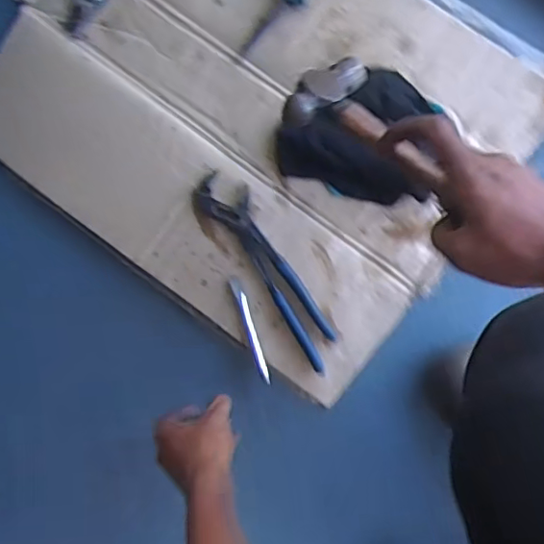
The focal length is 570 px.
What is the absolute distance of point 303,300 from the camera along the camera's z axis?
0.674 m

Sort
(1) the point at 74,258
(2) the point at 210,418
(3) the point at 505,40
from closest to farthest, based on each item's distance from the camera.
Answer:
(2) the point at 210,418
(3) the point at 505,40
(1) the point at 74,258

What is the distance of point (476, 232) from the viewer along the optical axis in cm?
41.2

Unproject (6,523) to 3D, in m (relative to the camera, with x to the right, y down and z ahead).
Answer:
(-0.344, 0.325, 0.744)

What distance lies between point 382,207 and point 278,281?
14.9 cm

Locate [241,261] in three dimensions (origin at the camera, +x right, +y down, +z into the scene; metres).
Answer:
(-0.036, -0.012, 0.681)

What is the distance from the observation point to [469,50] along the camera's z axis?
2.110ft

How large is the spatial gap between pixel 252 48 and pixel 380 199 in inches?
9.30

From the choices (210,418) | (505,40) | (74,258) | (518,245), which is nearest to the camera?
(518,245)

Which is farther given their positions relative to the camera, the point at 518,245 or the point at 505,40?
the point at 505,40

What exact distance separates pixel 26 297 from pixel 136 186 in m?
0.245

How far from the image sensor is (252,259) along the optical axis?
0.675 meters

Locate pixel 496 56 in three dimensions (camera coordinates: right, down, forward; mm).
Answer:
(249, -239, 637)

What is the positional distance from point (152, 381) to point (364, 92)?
45.2cm

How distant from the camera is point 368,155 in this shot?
65.2 centimetres

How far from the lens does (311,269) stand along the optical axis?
67.5 centimetres

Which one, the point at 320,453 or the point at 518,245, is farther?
the point at 320,453

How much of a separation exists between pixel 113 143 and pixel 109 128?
0.021 metres

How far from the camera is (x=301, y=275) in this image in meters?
0.674

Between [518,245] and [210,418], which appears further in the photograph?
[210,418]

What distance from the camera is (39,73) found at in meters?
0.718

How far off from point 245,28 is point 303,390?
1.434 feet

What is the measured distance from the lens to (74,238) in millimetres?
803
